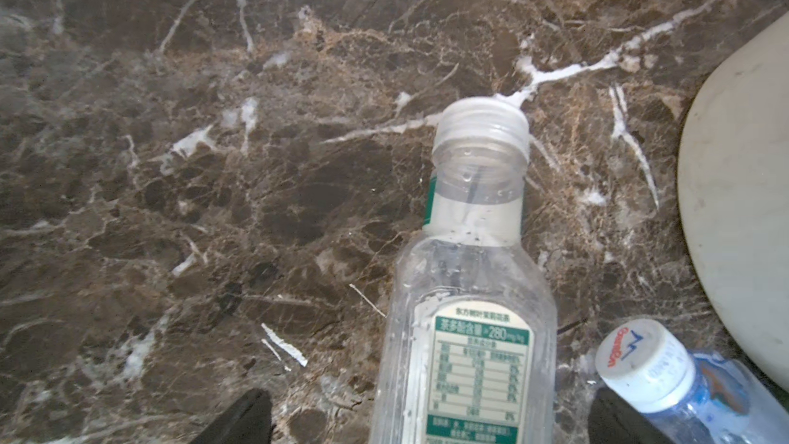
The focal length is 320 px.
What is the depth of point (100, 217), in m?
0.143
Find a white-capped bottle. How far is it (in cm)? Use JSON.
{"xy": [462, 420], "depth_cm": 9.1}
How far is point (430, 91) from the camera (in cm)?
17.3
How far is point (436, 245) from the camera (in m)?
0.111
